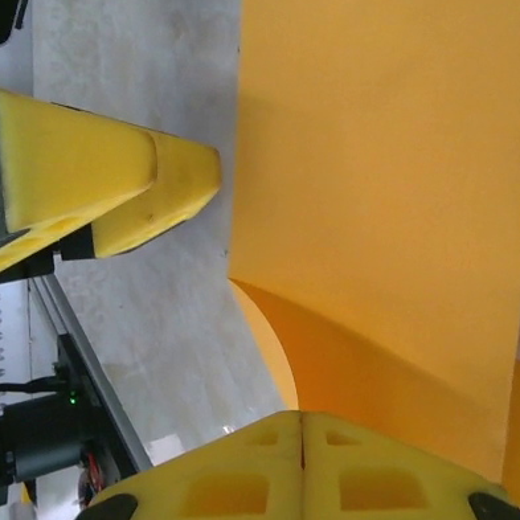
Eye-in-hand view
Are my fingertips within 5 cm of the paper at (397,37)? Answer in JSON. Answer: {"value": false}
